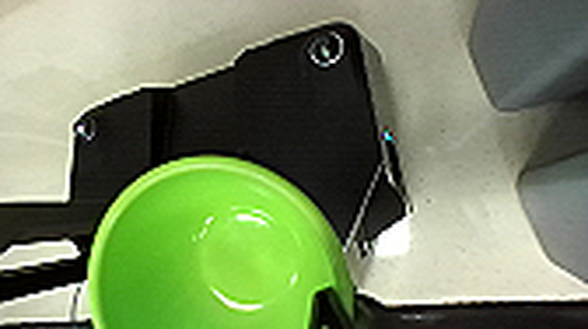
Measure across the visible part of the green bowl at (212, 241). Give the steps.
Real span ≈ 12.0 cm
Edge pixels: (96, 241), (337, 241)
Span in pixels = 337 - 96 = 241 px
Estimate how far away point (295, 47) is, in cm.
52.3
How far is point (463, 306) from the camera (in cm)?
8.3
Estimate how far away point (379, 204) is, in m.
0.448
